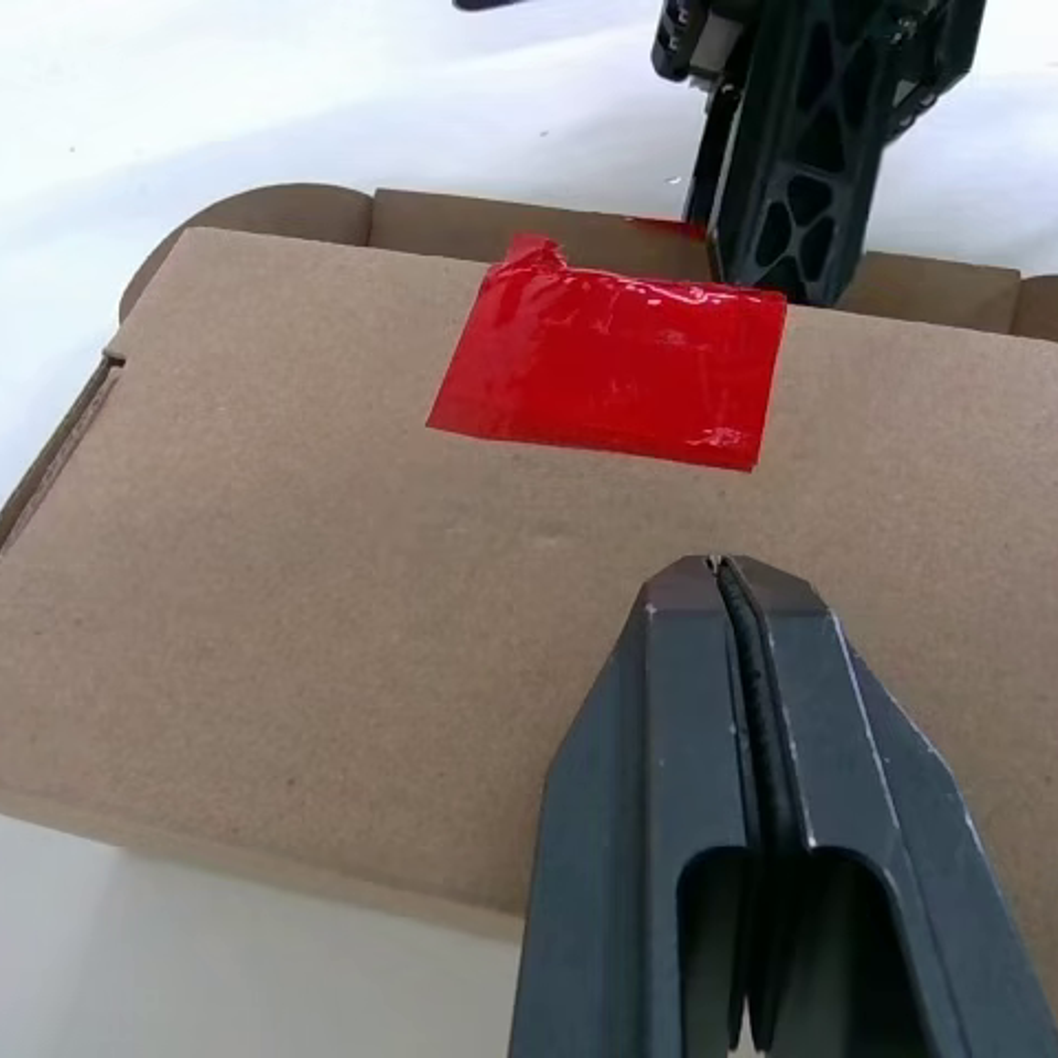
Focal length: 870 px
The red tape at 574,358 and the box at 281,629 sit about 53 millimeters from each other.
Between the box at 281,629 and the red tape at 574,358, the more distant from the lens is the red tape.
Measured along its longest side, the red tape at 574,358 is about 45 millimeters.
